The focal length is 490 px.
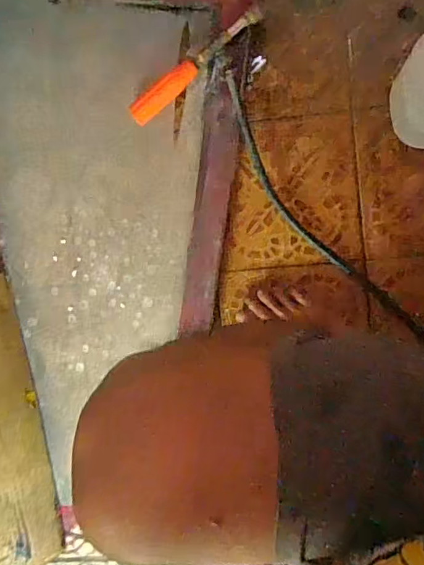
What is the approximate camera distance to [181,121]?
63.3 cm

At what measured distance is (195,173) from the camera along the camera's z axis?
64.1cm

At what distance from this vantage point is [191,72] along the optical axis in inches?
24.17

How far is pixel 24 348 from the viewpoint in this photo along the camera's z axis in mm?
675

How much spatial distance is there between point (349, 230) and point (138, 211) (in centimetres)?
28.1

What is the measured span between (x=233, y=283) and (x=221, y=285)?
16 millimetres

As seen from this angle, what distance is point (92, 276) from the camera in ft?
2.195

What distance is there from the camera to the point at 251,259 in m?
0.657

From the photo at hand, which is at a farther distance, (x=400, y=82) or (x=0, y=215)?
(x=0, y=215)

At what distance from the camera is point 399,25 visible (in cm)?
60.6

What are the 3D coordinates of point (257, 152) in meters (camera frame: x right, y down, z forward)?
(0.060, -0.171, 0.634)

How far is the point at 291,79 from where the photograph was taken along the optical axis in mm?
629

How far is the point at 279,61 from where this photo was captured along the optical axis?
62.7cm

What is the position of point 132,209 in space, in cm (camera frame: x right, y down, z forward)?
(-10.7, -9.9, 65.7)

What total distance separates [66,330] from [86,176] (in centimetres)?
21.0

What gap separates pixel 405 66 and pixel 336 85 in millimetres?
86

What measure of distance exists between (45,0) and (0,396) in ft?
1.708

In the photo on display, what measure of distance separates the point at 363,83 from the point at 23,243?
0.498 m

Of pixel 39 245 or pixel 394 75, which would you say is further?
pixel 39 245

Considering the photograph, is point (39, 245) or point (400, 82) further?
point (39, 245)

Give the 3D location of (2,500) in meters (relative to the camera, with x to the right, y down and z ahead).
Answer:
(-0.258, 0.266, 0.633)
